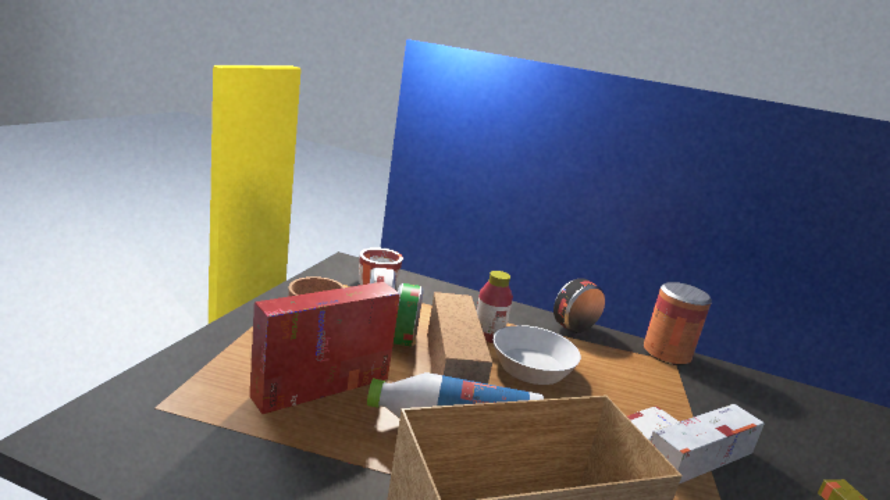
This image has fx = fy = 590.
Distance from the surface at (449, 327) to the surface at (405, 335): 75 millimetres
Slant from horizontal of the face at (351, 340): 90°
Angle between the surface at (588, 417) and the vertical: 0°
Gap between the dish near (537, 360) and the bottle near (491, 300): 11 millimetres
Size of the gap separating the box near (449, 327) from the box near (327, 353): 58 millimetres
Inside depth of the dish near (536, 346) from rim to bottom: 29 millimetres
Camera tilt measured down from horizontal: 20°
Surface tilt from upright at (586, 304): 0°
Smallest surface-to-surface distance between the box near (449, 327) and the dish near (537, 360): 29 millimetres
